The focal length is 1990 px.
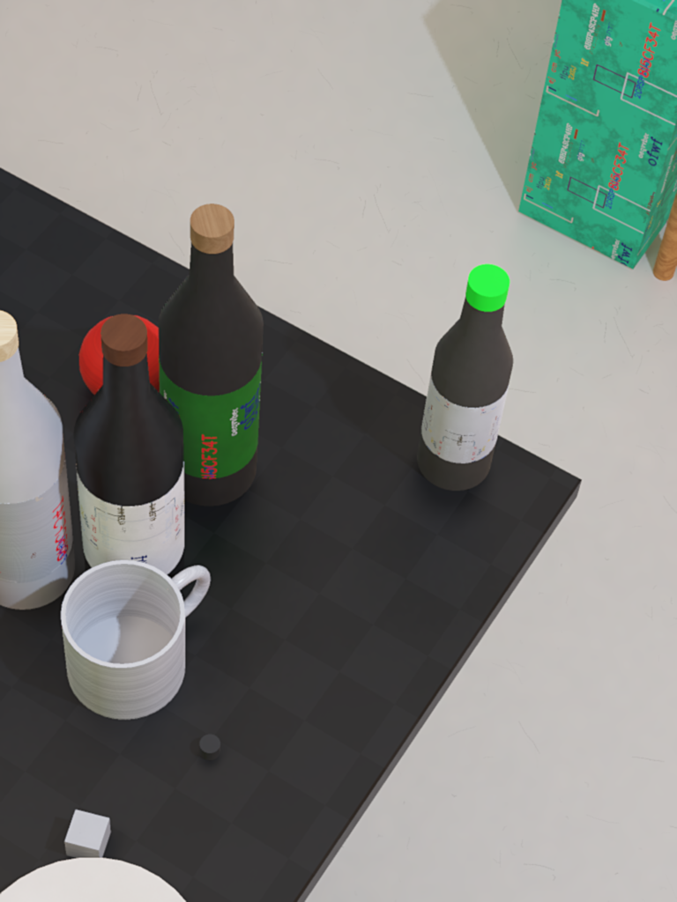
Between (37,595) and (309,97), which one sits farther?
(309,97)

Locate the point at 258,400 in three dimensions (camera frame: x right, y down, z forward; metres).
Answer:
(-0.060, -0.038, 1.505)

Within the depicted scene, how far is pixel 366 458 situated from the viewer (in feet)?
5.279

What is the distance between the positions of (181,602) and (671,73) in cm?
116.0

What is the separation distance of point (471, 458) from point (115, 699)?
0.338m

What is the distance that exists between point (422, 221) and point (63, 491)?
1.290 metres

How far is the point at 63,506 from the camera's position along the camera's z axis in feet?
4.716

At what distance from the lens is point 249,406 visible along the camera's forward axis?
58.57 inches

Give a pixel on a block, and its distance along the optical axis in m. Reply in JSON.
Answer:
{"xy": [87, 835], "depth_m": 1.389}

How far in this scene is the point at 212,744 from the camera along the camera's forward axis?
144.6 cm

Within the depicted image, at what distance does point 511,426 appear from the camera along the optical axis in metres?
2.457

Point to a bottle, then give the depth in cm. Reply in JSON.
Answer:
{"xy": [130, 460], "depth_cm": 135.6}

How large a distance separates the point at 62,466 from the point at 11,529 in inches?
2.39

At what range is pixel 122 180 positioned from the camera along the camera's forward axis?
264.1 cm

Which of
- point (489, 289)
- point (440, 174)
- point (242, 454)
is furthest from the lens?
point (440, 174)

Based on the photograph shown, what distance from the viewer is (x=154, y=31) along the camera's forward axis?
110.18 inches

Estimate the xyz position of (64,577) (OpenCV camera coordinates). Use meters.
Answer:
(-0.207, 0.096, 1.510)

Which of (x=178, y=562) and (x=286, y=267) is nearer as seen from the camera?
(x=178, y=562)

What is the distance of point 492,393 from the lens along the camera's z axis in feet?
4.894
